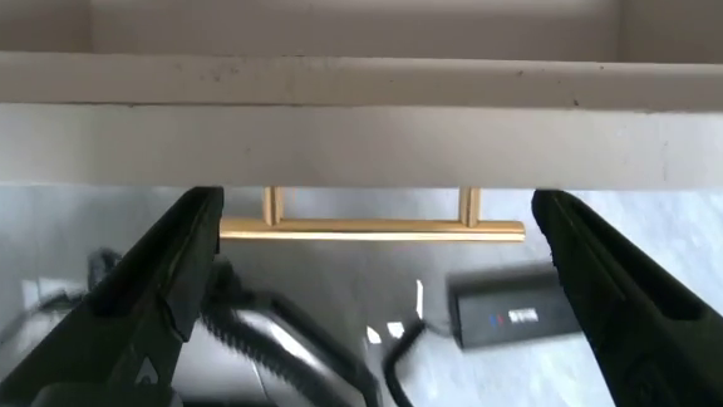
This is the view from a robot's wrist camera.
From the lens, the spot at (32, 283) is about 62.9 cm away.
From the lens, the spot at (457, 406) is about 71.0 cm away.
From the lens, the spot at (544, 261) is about 67.1 cm away.
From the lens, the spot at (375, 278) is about 65.6 cm away.
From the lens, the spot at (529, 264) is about 67.0 cm away.
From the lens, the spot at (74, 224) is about 62.5 cm away.
